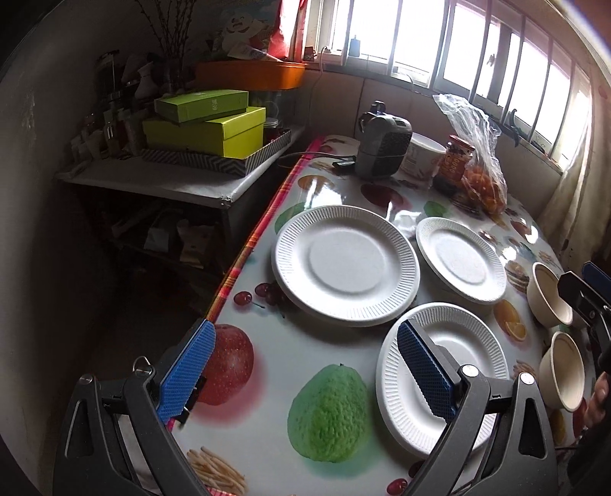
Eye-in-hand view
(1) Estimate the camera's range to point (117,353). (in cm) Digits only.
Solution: 65.5
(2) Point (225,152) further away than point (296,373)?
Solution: Yes.
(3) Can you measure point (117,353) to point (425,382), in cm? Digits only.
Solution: 103.8
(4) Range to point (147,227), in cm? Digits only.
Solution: 65.5
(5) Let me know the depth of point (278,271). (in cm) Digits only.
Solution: 24.5
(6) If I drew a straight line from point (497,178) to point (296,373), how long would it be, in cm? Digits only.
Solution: 62.1
